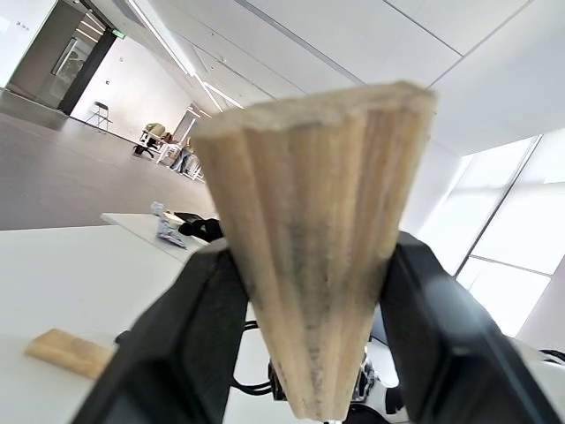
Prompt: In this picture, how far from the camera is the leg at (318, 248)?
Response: Seen from the camera, the leg at (318, 248) lies at a depth of 0.067 m.

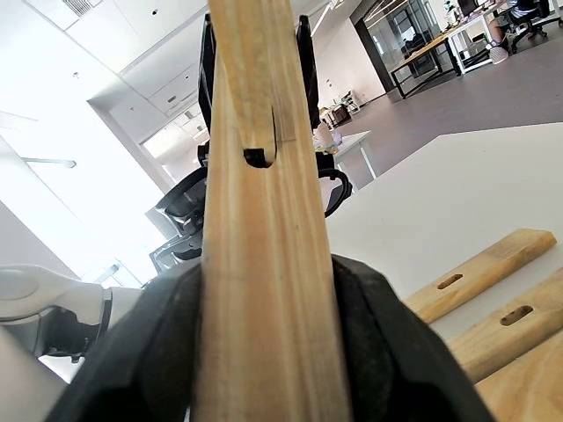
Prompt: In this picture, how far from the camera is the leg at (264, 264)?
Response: Seen from the camera, the leg at (264, 264) lies at a depth of 0.078 m.

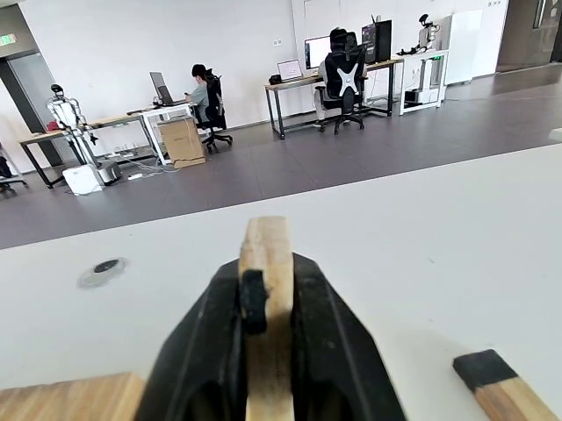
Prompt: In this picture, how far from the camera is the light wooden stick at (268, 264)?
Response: Seen from the camera, the light wooden stick at (268, 264) lies at a depth of 0.070 m.

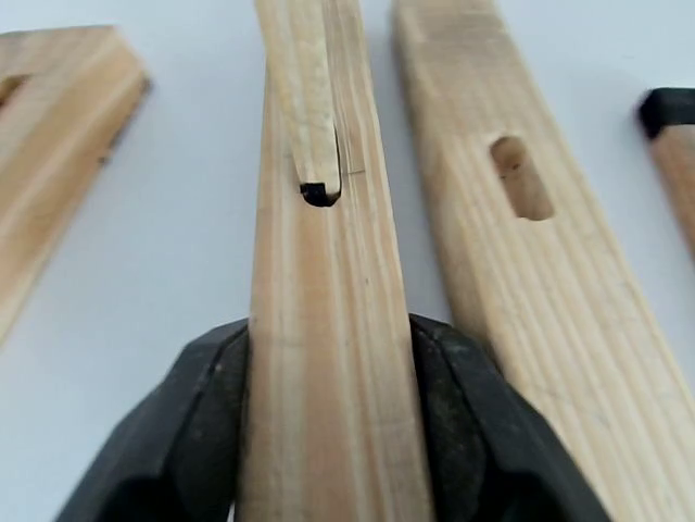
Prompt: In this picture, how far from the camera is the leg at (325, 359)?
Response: Seen from the camera, the leg at (325, 359) lies at a depth of 0.080 m.

